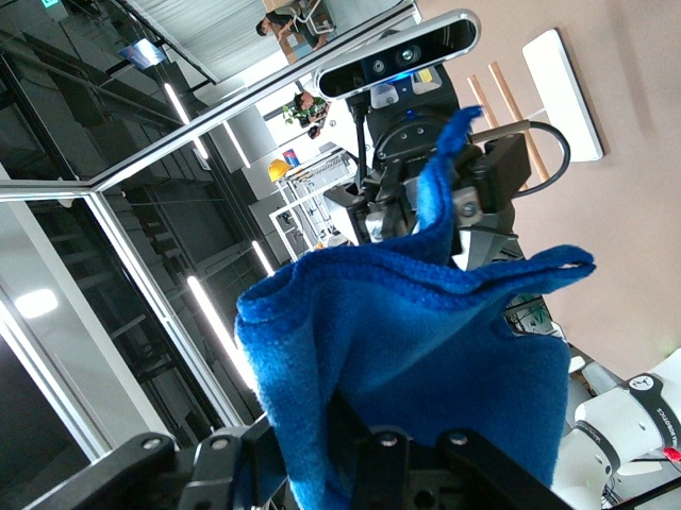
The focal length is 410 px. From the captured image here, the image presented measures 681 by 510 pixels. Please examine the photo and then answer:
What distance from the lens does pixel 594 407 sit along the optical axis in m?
0.77

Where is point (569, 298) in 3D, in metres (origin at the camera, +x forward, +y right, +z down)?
(1.201, 0.665, 0.122)

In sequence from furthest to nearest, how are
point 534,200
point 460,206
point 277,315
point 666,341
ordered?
point 534,200, point 666,341, point 460,206, point 277,315

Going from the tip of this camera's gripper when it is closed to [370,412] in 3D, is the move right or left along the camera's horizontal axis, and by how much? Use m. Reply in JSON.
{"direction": "right", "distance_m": 0.020}

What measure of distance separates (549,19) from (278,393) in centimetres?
81.5

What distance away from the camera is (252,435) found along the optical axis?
117 mm

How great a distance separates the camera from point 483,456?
0.309 feet

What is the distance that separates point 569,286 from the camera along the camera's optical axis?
1163 millimetres

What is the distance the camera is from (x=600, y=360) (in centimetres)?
121.3

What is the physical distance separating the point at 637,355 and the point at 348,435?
113.2 cm

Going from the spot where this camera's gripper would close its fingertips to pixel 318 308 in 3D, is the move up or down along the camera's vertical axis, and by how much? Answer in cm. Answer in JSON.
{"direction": "up", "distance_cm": 4.4}

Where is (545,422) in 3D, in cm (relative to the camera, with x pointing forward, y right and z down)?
(13.6, 6.7, 5.5)

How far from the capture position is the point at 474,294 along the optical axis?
128 mm

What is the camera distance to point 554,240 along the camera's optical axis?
110.0cm

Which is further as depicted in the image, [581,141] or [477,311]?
[581,141]

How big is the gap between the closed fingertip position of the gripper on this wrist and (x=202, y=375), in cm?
137.3

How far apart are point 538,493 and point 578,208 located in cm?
96.6

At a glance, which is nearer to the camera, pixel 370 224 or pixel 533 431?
pixel 533 431

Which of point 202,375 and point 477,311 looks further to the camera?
point 202,375

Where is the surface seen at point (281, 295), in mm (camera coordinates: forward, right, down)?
(107, -16, 10)

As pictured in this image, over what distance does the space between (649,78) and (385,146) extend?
50.7 centimetres

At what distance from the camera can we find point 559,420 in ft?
0.45

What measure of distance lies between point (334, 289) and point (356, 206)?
17.0cm

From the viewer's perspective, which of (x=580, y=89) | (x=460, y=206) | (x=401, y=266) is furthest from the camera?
(x=580, y=89)

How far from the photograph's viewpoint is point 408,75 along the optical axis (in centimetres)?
25.6

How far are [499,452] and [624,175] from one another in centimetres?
78.2

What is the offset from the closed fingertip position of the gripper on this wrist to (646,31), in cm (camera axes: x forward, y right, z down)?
(36.4, 40.3, -35.1)
